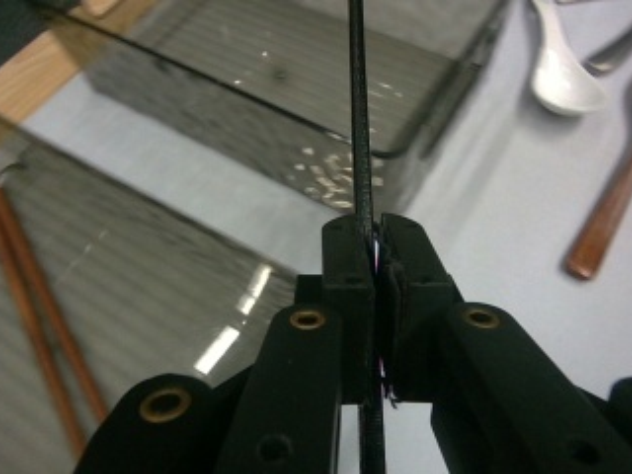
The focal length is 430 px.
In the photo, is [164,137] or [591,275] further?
[164,137]

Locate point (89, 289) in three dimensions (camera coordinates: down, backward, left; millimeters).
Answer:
(30, -251, 131)

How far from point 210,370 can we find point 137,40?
26.9 cm

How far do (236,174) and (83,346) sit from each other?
13.2 cm

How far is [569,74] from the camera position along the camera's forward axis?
0.28m

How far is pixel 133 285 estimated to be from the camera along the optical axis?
0.820 ft

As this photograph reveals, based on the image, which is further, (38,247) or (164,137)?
(164,137)

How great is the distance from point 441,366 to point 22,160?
312 millimetres

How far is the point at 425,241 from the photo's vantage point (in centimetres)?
9.4

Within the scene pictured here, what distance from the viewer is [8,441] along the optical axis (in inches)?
8.65

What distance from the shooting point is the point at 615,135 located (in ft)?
0.87

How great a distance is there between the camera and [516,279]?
23.1cm

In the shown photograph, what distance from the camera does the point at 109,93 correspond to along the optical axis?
313 mm

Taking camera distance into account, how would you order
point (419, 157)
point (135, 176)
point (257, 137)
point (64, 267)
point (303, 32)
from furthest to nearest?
point (303, 32)
point (135, 176)
point (64, 267)
point (257, 137)
point (419, 157)

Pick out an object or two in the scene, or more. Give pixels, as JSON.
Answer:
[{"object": "chopstick", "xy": [360, 149]}]

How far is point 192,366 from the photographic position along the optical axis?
227 millimetres

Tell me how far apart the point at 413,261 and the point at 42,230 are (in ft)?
0.88

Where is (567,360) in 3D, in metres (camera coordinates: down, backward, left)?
(0.062, -0.210, -0.127)
